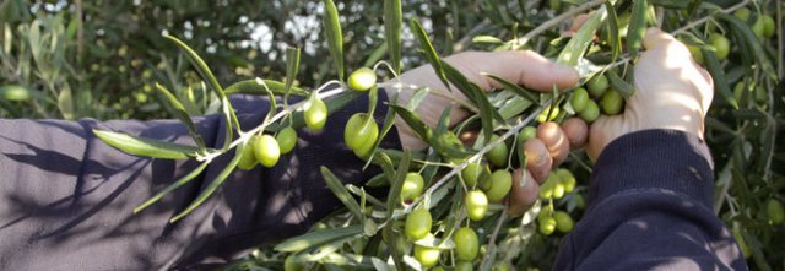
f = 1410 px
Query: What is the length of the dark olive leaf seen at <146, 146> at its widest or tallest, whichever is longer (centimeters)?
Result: It comes to about 6 centimetres.
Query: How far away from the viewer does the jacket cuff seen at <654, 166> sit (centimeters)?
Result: 93 centimetres from the camera.
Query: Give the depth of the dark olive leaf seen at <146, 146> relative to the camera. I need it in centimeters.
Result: Roughly 85 centimetres from the viewpoint.
